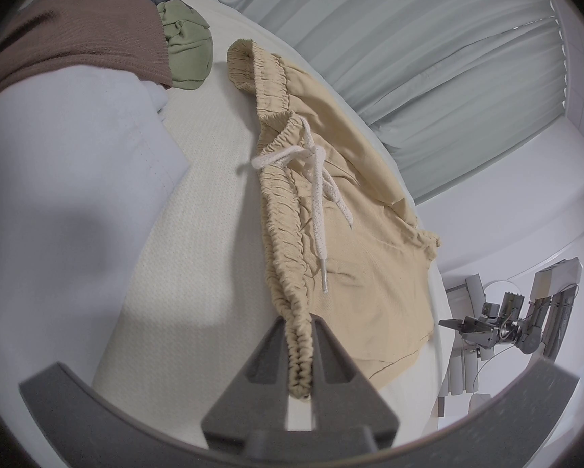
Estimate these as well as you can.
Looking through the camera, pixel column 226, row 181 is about 106 mm away.
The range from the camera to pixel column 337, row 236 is 137 mm.
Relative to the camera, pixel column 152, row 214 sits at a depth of 62 mm.
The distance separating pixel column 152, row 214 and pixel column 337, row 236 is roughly 122 mm.
